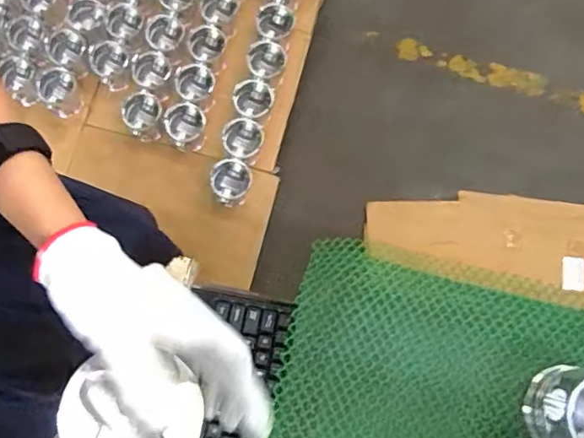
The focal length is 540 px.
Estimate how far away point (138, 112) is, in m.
1.22
